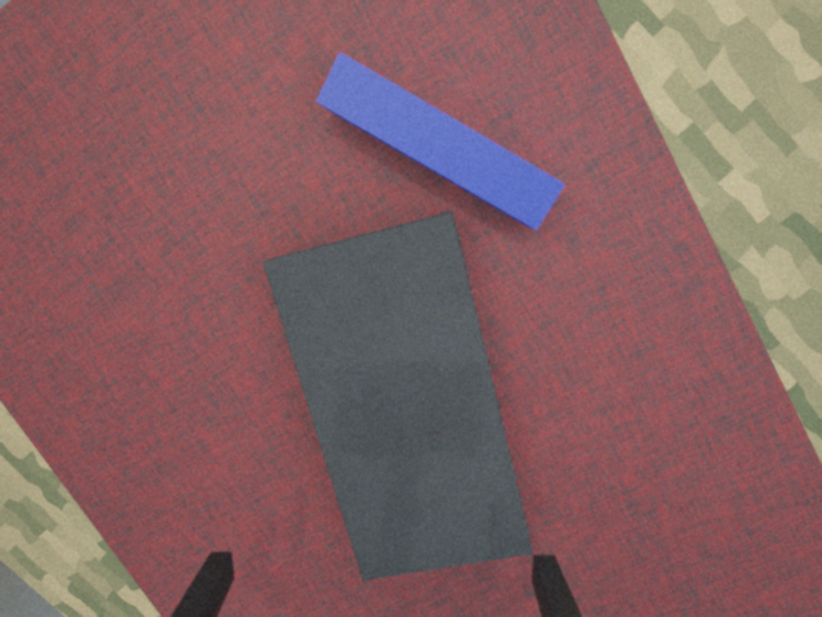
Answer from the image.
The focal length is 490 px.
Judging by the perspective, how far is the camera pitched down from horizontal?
About 77°
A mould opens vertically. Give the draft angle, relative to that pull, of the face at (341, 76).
About 90°
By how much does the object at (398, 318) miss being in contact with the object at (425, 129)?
About 1.1 cm
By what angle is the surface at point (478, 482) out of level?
About 0°
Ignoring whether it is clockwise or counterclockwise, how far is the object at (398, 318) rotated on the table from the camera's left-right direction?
About 75°
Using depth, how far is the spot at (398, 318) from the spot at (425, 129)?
About 8.2 cm
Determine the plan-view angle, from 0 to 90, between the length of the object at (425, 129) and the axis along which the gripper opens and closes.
About 29°
